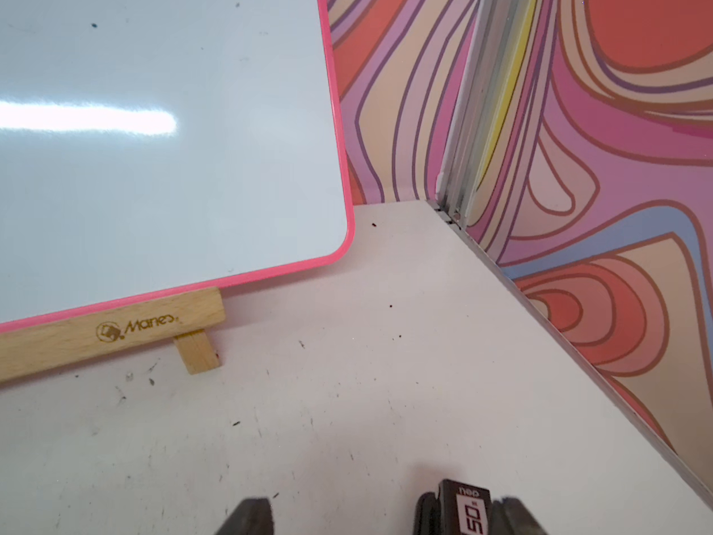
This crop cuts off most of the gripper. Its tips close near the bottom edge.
end effector tip to the wooden stand @ (15, 350) distance:
19 cm.
